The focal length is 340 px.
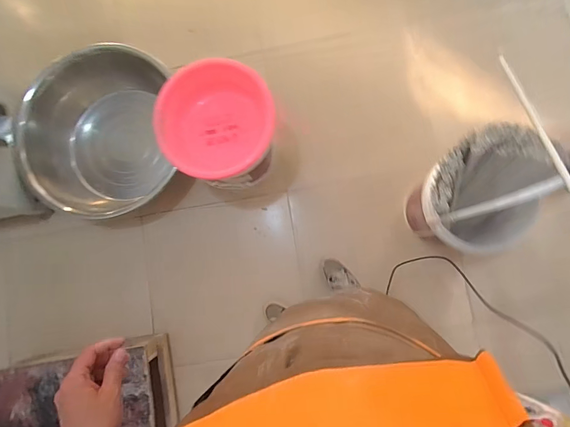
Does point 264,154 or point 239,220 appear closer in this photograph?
point 264,154

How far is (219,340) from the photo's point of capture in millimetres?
1289

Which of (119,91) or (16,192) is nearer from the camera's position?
(16,192)

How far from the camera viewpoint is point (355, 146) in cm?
135.4

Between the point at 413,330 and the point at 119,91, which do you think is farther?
the point at 119,91

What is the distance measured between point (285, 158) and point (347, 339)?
108.6cm

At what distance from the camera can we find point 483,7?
1.27 metres

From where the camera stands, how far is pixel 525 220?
106.0cm

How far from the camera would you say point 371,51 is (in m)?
1.39

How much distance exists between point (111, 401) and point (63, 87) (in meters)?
1.28

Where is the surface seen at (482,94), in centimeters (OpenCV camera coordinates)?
(75.4, -45.5, 129.4)

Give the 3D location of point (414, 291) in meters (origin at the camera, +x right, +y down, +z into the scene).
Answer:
(0.497, 0.299, 1.301)

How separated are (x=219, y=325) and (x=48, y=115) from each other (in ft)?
3.36

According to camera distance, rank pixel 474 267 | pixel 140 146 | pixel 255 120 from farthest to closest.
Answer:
pixel 140 146 → pixel 474 267 → pixel 255 120

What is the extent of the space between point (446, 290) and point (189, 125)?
3.581 ft

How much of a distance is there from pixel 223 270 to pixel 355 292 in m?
0.71

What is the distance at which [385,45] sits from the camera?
54.09 inches

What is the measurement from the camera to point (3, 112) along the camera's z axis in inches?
44.38

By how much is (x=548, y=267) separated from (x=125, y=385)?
1.36 meters

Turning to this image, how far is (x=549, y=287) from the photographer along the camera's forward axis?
1.04m

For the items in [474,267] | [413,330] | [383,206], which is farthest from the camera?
[383,206]

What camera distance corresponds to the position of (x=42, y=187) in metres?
1.24

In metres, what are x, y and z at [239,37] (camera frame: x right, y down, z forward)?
(-0.194, -0.761, 1.465)
